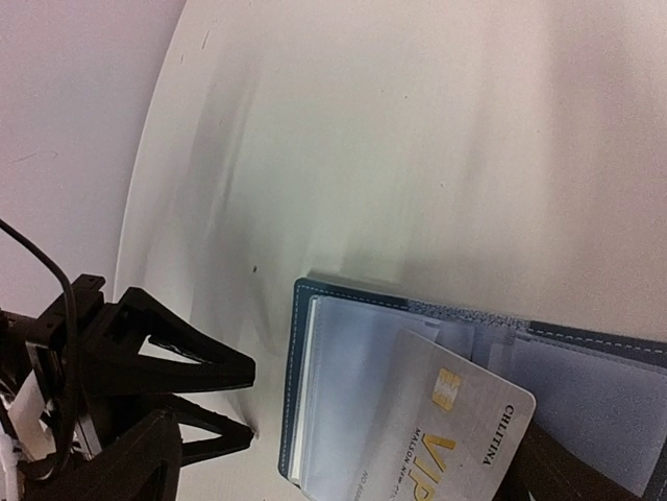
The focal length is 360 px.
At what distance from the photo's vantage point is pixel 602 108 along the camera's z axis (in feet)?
0.26

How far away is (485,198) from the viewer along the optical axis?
0.11m

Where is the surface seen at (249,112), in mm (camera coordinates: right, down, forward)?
(-50, -91, 219)

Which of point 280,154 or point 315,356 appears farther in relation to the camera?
point 280,154

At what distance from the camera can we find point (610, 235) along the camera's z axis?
0.260 ft

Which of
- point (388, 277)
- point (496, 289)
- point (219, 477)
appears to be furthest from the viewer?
point (219, 477)

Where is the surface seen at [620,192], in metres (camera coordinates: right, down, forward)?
(0.084, -0.017, 0.077)

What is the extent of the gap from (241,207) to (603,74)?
0.19 meters

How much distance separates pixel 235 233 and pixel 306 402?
11.1cm

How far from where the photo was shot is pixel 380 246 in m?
0.14

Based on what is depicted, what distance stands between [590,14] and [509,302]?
0.10 metres

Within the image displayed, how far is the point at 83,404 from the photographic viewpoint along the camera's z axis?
0.398ft

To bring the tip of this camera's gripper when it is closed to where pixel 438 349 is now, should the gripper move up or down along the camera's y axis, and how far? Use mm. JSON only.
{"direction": "up", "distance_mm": 21}

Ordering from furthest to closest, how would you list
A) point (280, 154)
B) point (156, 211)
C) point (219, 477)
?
point (156, 211) > point (219, 477) > point (280, 154)

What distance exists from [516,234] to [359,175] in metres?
0.07

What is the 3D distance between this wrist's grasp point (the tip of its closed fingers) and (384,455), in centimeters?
4.0

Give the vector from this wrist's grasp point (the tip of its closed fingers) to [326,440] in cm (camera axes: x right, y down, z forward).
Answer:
(0.1, 3.3, 5.2)

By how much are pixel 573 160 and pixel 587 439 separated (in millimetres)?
83

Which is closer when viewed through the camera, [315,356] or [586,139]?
[586,139]

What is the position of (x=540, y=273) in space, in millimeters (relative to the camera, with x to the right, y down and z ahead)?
(64, 7, 94)

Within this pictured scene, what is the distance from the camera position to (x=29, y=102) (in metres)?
0.33

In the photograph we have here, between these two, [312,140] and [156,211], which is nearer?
[312,140]

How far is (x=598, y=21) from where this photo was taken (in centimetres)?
7.8

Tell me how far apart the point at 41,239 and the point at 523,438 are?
0.53 m

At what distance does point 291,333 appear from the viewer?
0.543ft

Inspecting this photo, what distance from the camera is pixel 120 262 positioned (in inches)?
16.88

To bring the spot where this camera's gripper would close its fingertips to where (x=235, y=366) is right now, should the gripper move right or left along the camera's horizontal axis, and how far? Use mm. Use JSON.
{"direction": "left", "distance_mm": 43}
